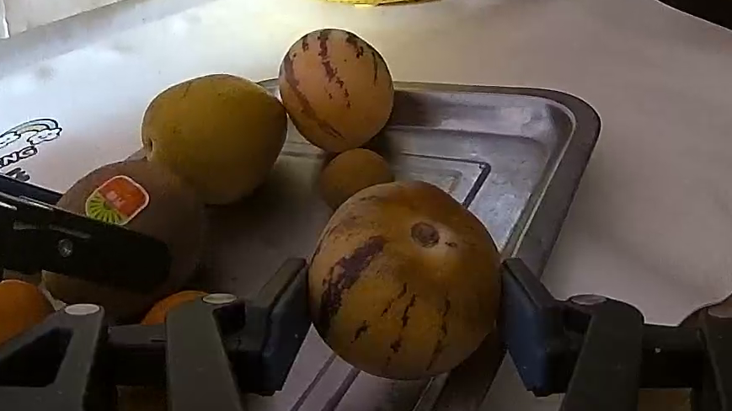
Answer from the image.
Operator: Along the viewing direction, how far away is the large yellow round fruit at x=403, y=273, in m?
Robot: 0.117
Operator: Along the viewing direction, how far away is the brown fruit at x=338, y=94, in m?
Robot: 0.266
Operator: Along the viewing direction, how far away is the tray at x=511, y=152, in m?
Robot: 0.270
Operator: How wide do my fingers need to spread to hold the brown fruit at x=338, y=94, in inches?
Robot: 1.9
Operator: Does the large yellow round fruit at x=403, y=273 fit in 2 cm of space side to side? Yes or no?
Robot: No
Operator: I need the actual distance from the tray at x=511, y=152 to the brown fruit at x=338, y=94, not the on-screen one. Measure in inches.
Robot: 3.1
